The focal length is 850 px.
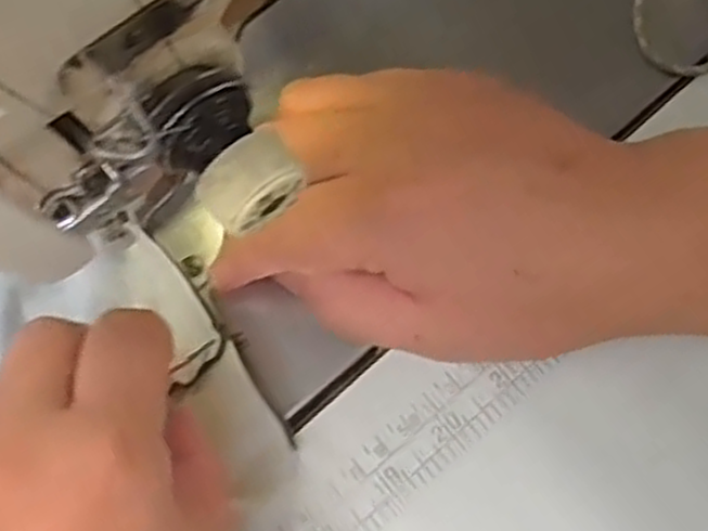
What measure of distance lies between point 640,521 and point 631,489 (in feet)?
0.036

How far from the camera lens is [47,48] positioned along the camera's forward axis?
13.5 cm

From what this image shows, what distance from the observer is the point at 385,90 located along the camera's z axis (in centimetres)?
24.8

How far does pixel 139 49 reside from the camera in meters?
0.151

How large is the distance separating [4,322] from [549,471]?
17.8cm

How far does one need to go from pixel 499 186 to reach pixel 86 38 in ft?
0.396

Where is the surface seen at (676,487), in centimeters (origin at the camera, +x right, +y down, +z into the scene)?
(10.3, 7.0, 27.4)

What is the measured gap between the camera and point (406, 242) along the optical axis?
0.223m

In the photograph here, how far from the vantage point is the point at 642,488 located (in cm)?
27.4

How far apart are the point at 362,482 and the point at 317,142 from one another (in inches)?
4.27

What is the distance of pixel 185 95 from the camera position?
6.58 inches

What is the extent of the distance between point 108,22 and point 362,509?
7.12 inches

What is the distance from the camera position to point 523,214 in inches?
8.86

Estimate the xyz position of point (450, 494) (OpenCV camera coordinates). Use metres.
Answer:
(0.031, 0.071, 0.273)

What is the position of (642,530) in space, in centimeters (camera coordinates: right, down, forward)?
(9.2, 8.4, 27.6)

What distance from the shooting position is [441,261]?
0.223m

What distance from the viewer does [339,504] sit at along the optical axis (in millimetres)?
272

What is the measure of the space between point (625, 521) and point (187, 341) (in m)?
0.151
